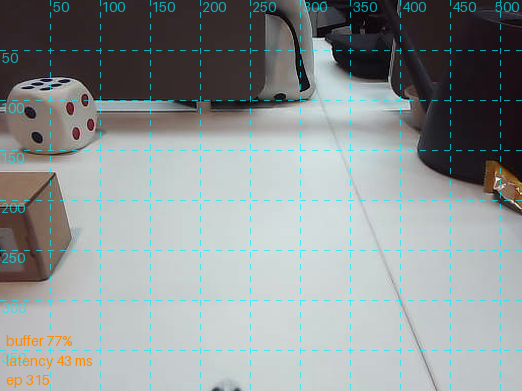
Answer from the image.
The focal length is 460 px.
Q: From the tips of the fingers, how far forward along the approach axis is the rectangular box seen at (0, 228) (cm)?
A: 22.2 centimetres.
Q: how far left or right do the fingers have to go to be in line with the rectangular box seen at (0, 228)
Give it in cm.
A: Left by 19.7 centimetres.
